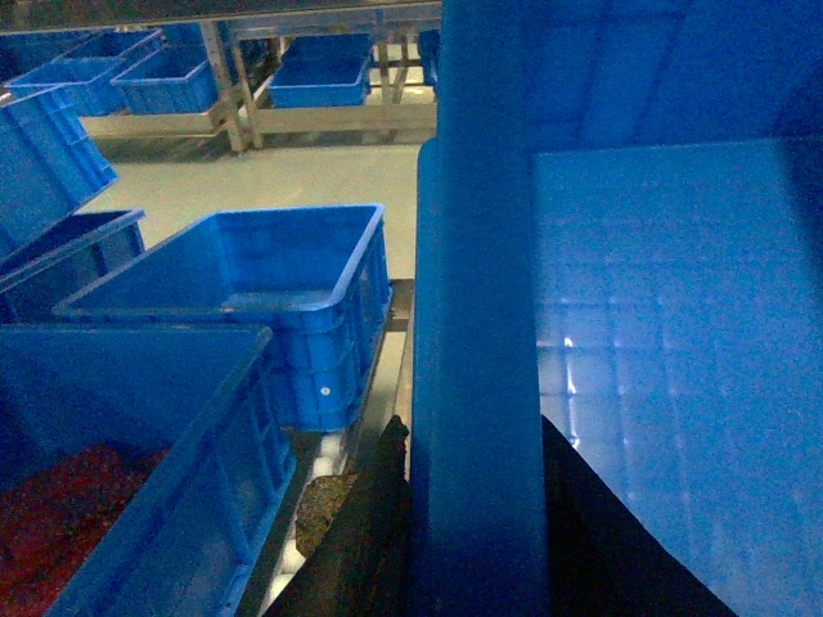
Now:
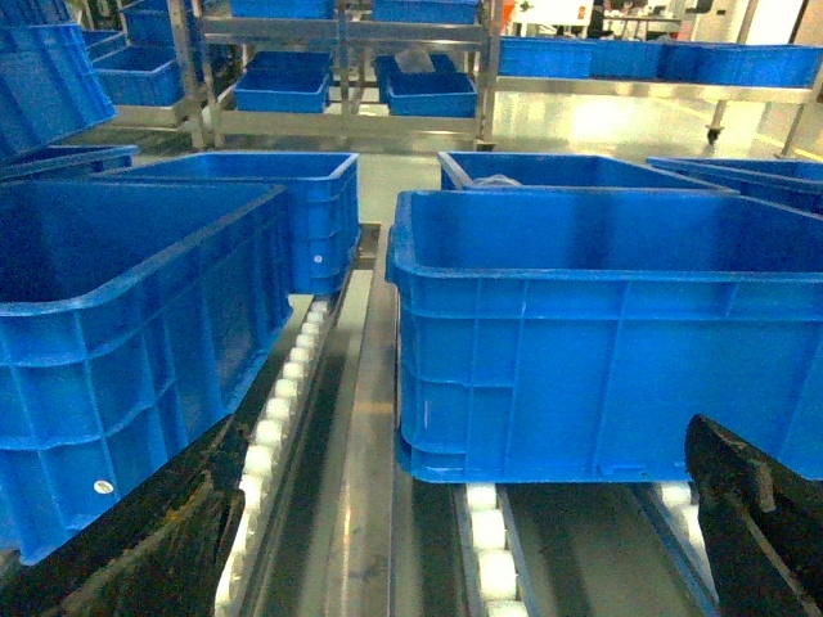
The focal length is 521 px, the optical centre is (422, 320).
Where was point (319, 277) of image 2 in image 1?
[328, 411]
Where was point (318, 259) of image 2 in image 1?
[325, 391]
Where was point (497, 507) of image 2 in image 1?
out of view
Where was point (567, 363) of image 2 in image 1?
out of view
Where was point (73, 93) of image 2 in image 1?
[61, 170]
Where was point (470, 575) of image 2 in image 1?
out of view
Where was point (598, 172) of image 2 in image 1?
hidden
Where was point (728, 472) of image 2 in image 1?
on the gripper
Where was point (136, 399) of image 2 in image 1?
out of view
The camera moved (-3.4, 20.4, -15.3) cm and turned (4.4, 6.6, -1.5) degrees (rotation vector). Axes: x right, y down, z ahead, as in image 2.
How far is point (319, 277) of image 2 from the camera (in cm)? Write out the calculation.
Same point in image 1: (328, 411)
Lens distortion: small
With the camera's turn undone = (328, 411) rotated by (-4.4, -6.6, 1.5) degrees = (259, 453)
Disparity in y = 453 - 277 = 176 px
Pixels from centre = 453 - 320 = 133 px
Depth = (focal length * move down - pixels from centre * move ahead) / disparity = (521 * 20.4 - 133 * (-15.3)) / 176 = (10628.4 - (-2034.9)) / 176 = 12663.3 / 176 = 72.0 cm
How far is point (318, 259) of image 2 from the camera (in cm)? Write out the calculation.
Same point in image 1: (325, 391)
Lens distortion: small
With the camera's turn undone = (325, 391) rotated by (-4.4, -6.6, 1.5) degrees = (257, 432)
Disparity in y = 432 - 259 = 173 px
Pixels from centre = 432 - 320 = 112 px
Depth = (focal length * move down - pixels from centre * move ahead) / disparity = (521 * 20.4 - 112 * (-15.3)) / 173 = (10628.4 - (-1713.6)) / 173 = 12342 / 173 = 71.3 cm
